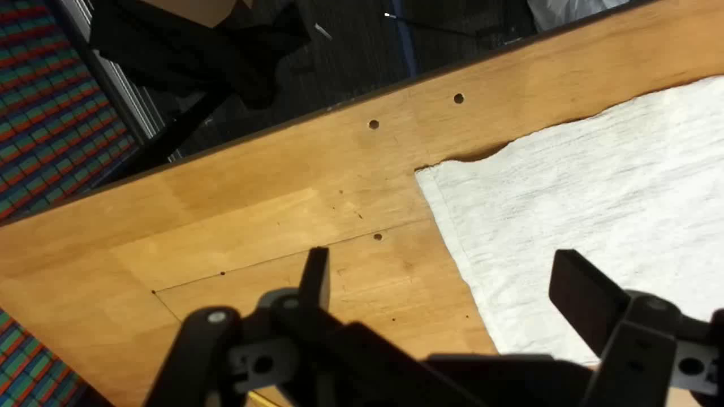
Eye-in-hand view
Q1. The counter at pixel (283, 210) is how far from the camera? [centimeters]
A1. 46

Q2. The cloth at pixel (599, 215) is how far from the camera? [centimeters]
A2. 43

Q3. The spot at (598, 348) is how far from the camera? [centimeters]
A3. 13

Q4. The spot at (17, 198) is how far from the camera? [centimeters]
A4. 95

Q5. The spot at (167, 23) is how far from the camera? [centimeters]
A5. 113

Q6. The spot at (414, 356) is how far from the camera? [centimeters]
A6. 59

